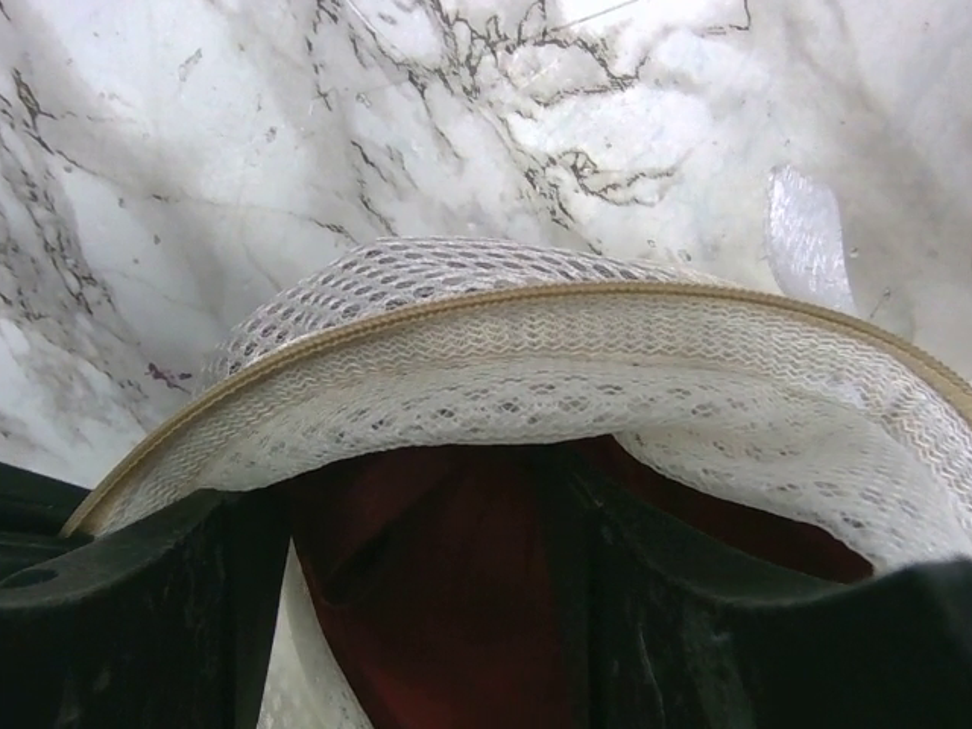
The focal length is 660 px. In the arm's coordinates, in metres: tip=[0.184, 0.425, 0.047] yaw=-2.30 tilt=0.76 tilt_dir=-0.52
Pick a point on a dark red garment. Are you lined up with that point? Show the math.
Dark red garment: pixel (413, 517)
Going straight down, the gripper lands at: (413, 450)
Error right in the image ≈ -0.003 m
Error up in the image ≈ -0.020 m
Image right, in the arm's axes = (cos(yaw), sin(yaw)) = (cos(-2.30), sin(-2.30)) = (-0.666, -0.746)
Image up, in the arm's axes = (-sin(yaw), cos(yaw)) = (0.746, -0.666)
Move = error right × image right + error up × image up = -0.003 × (-0.666, -0.746) + (-0.020) × (0.746, -0.666) = (-0.013, 0.016) m
New position = tip + move = (0.184, 0.425) + (-0.013, 0.016) = (0.171, 0.441) m
Distance to move = √((-0.013)² + 0.016²) = 0.021 m
Lined up (within 0.02 m)? 0.021 ≥ 0.02, so no
